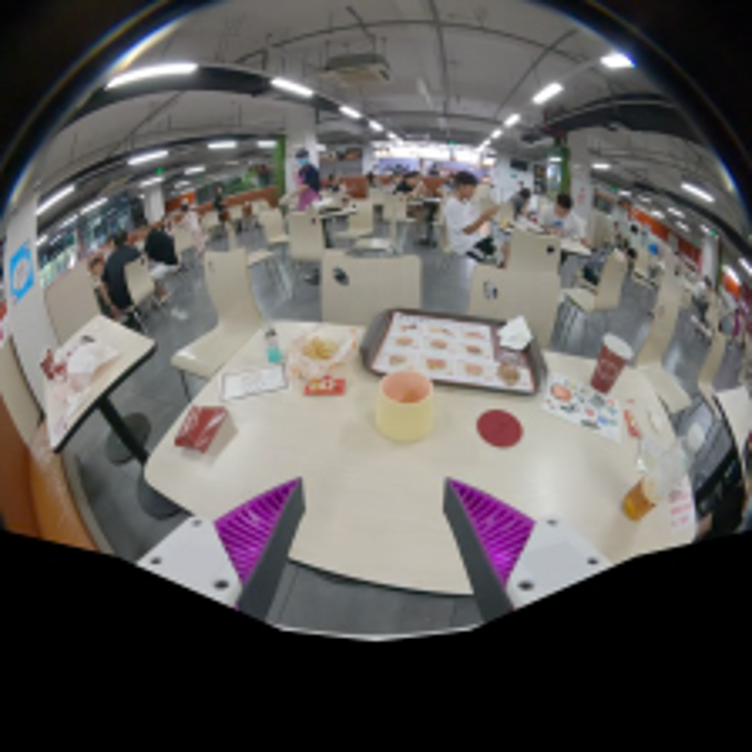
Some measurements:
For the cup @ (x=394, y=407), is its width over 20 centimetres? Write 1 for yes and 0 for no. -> 0
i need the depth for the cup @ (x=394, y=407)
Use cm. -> I'd say 44.2 centimetres.
